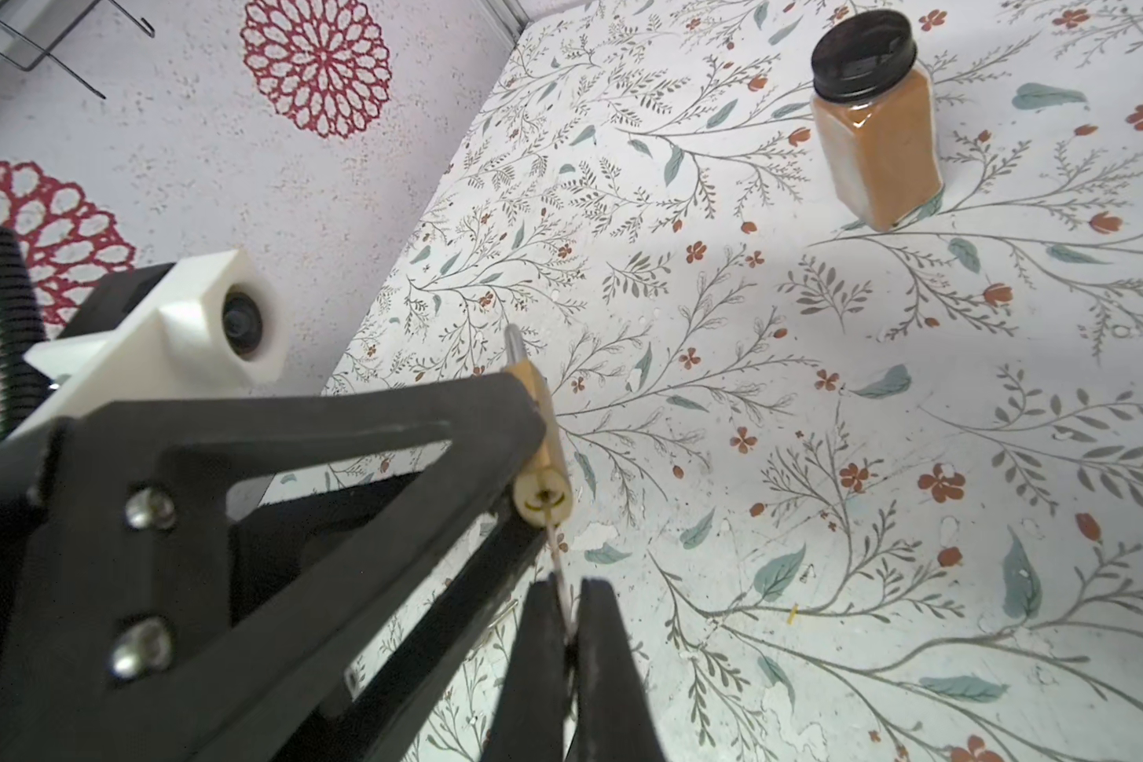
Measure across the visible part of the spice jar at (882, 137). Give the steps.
Actual size: about 10.7 cm
Endpoints: (849, 17), (905, 217)
Size in pixels = sqrt((905 - 849)^2 + (217 - 17)^2) = 208 px
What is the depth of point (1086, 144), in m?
0.269
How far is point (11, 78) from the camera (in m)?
0.444
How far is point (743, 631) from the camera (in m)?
0.257
